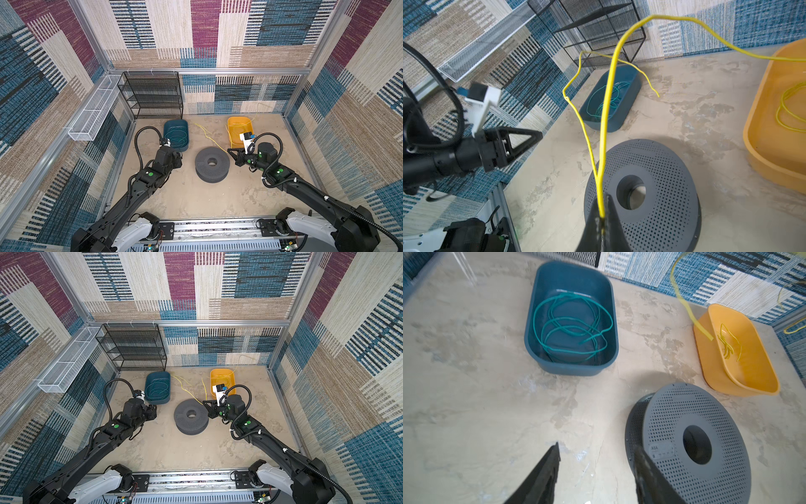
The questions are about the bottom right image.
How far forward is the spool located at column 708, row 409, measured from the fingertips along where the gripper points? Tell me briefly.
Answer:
The spool located at column 708, row 409: 5.6 inches.
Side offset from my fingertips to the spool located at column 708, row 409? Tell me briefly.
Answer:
Close to 8.3 inches right.
